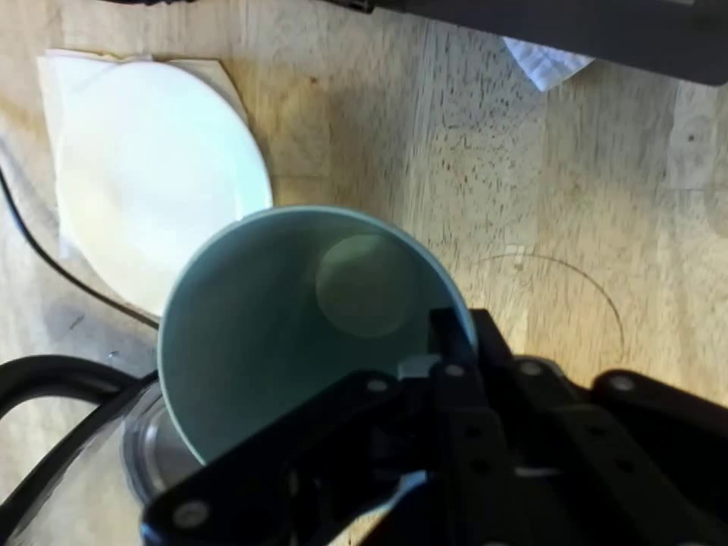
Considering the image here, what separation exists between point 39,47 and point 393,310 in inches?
13.05

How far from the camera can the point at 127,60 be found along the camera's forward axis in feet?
1.231

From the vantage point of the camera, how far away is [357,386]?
0.118m

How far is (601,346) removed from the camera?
0.345 m

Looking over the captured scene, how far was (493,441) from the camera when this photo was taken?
9.5 cm

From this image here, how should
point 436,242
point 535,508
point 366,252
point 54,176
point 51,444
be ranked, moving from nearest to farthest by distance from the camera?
1. point 535,508
2. point 366,252
3. point 436,242
4. point 54,176
5. point 51,444

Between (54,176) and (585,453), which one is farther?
(54,176)

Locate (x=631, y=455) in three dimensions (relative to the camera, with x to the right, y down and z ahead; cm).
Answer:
(4.4, 3.0, 9.1)

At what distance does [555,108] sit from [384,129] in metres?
0.100

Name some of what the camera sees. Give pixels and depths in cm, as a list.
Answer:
- white plate (161,175): 39.3 cm
- cup (252,340): 21.2 cm

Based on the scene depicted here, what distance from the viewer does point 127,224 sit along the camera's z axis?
0.417 m

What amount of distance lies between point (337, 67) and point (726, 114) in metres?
0.215

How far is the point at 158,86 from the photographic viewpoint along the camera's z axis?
0.365m

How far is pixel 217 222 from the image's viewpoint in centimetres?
39.0

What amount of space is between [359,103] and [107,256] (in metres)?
0.231

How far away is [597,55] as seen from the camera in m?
0.259

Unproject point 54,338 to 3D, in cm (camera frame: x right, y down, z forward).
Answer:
(-26.6, 5.6, 47.7)
